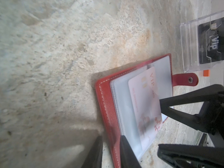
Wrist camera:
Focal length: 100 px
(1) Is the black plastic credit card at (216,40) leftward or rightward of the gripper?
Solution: right
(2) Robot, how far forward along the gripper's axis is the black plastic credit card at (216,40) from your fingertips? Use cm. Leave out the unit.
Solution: 17.7
